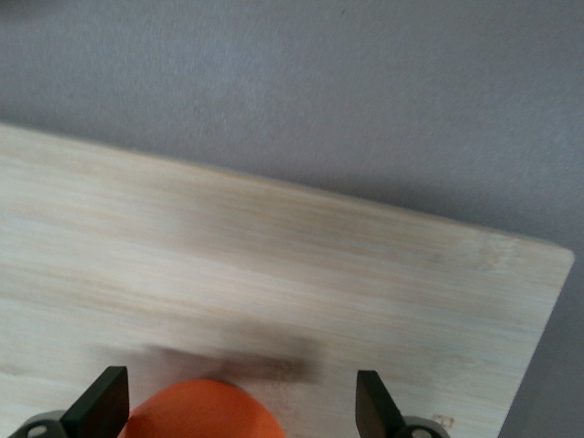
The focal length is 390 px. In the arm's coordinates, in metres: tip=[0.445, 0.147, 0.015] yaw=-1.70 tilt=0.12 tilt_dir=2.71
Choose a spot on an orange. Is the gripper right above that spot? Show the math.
Orange: pixel (200, 429)
Where the gripper would land: (242, 390)
Error right in the picture ~ -0.013 m
Error up in the picture ~ 0.000 m
Picture right, in the arm's axes = (cos(yaw), sin(yaw)) = (cos(-1.70), sin(-1.70)) = (-0.129, -0.992)
Picture up, in the arm's axes = (-sin(yaw), cos(yaw)) = (0.992, -0.129)
Move = error right * picture right + error up * picture up = -0.013 * (-0.129, -0.992) + 0.000 * (0.992, -0.129) = (0.002, 0.013) m
New position = tip + move = (0.445, 0.147) + (0.002, 0.013) = (0.447, 0.160) m
Length of the move = sqrt(0.002**2 + 0.013**2) = 0.013 m
Lined up (within 0.02 m)? 0.013 < 0.02, so yes
